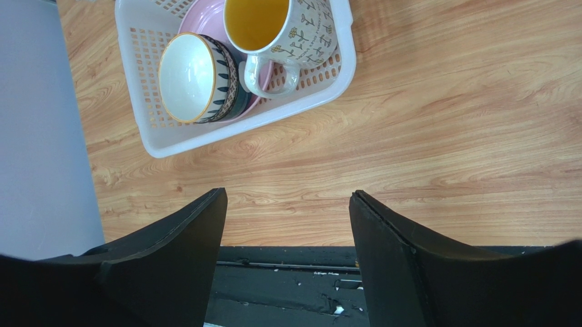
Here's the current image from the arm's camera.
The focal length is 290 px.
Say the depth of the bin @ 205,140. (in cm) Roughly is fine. 38 centimetres
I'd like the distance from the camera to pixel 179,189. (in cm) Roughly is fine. 58 centimetres
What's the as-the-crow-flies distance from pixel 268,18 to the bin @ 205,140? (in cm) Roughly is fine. 17 centimetres
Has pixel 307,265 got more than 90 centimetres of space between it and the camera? no
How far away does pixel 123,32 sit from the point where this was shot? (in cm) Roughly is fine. 45 centimetres
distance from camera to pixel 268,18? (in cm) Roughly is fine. 34 centimetres
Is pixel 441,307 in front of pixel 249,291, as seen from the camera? yes
